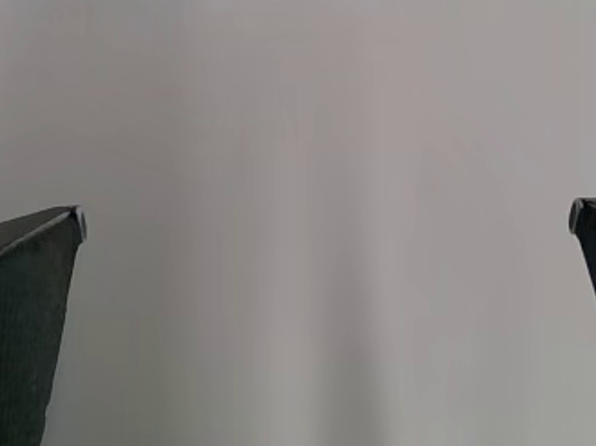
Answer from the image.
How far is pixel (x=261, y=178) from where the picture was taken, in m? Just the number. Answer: 0.221
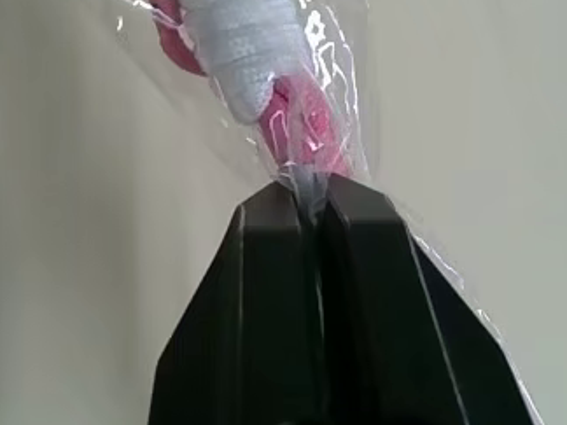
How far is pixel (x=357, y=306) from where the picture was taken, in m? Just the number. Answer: 0.068
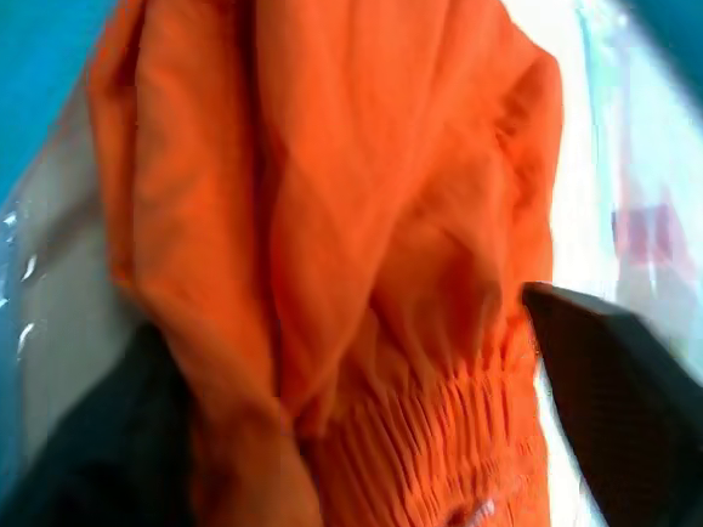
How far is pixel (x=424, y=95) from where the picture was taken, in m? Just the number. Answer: 0.096
